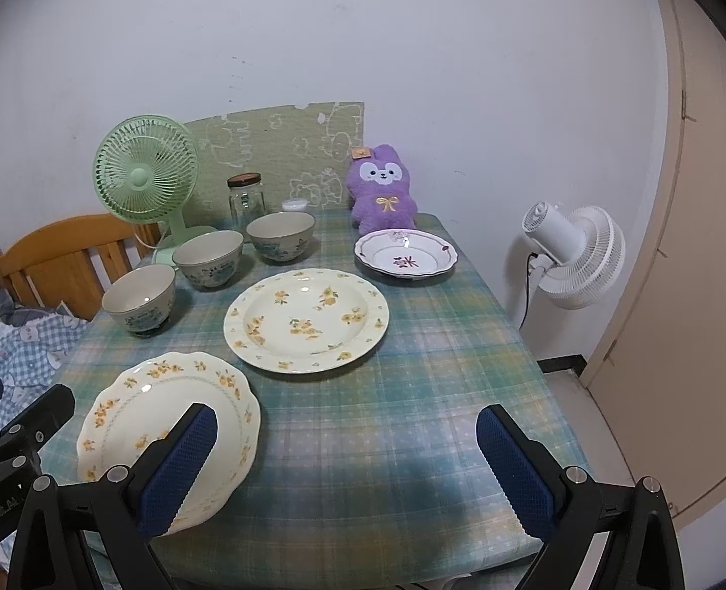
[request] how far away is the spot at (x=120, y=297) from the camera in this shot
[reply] ~0.375 m
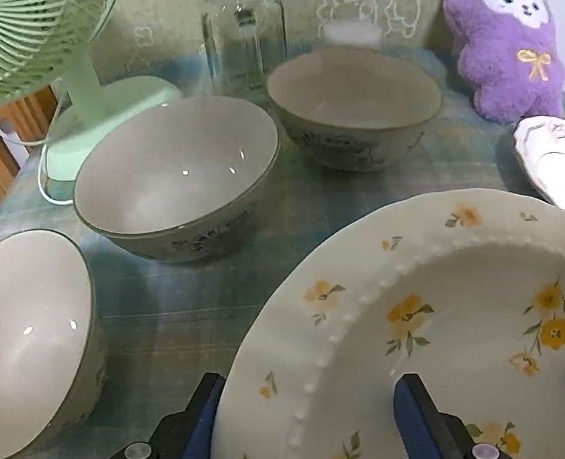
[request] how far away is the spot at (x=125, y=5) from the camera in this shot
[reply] ~0.366 m
